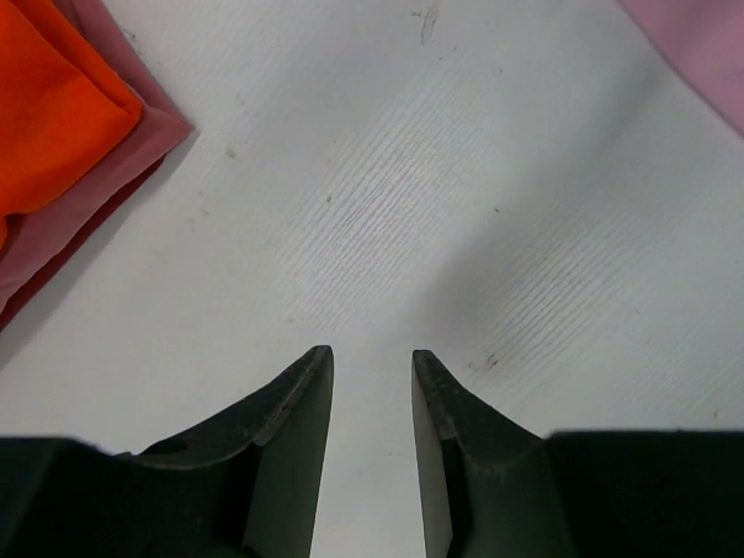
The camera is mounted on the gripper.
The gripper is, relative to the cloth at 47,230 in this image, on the right.
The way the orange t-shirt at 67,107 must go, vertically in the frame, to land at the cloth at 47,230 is down.
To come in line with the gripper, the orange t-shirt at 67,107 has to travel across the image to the right.
